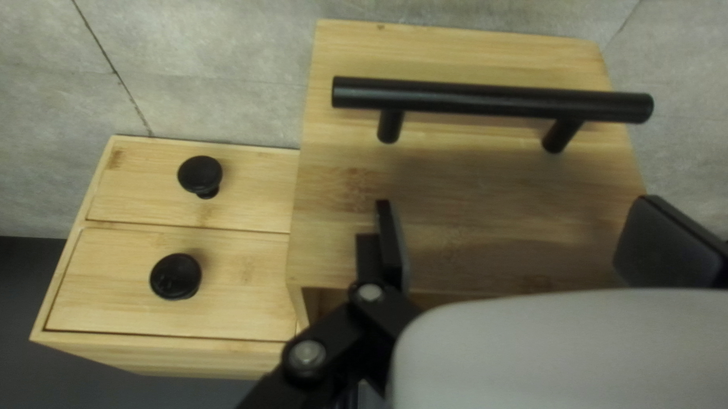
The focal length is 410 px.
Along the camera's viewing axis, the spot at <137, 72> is 27.3 cm out.
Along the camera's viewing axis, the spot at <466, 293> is 15.5 cm out.
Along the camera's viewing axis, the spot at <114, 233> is 28.3 cm out.
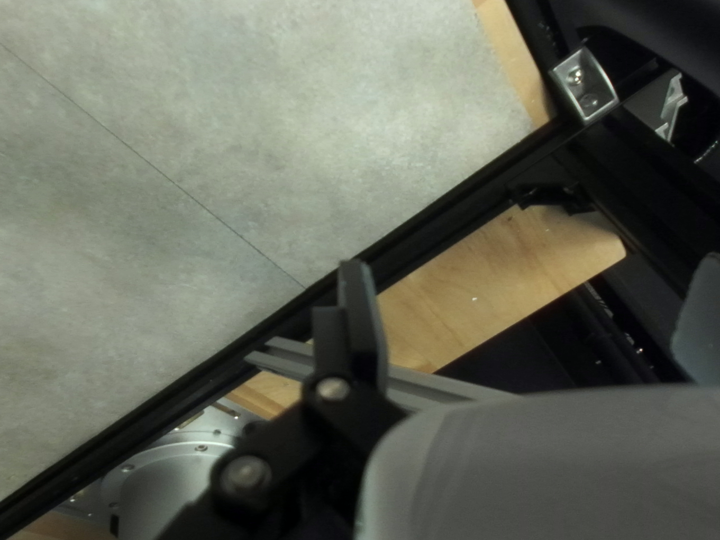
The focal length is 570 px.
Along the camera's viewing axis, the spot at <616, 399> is 8.5 cm out.
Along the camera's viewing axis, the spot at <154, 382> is 36.6 cm out.
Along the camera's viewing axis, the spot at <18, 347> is 31.9 cm out.
